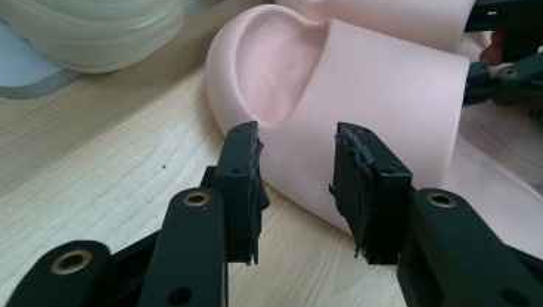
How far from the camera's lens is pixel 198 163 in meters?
0.18

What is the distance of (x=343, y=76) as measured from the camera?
16.0cm

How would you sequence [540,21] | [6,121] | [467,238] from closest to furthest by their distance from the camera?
1. [467,238]
2. [6,121]
3. [540,21]

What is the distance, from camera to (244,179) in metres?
0.08

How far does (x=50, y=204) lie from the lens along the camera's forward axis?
153 millimetres

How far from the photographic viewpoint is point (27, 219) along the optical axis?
0.15 m

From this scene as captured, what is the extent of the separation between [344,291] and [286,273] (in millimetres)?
35

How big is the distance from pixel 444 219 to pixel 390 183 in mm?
13

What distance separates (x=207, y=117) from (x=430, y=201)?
14.8cm

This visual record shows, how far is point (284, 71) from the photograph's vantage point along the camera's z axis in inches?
7.58

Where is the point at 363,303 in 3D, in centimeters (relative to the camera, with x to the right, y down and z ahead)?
(5.1, 8.3, 18.0)

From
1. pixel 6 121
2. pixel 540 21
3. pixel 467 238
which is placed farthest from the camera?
pixel 540 21

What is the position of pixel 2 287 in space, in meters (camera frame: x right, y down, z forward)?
(-0.117, 0.058, 0.136)

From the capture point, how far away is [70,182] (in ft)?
0.52

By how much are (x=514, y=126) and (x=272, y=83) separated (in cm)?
17.3

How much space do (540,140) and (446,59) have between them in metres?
0.12

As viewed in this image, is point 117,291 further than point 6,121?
No

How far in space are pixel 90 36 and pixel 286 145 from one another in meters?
0.11

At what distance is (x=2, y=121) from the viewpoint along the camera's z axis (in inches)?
6.31

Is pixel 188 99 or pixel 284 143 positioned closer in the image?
pixel 284 143

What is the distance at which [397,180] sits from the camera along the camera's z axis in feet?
0.25

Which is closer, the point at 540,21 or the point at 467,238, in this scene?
the point at 467,238

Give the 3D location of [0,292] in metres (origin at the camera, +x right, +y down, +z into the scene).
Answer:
(-0.116, 0.060, 0.135)
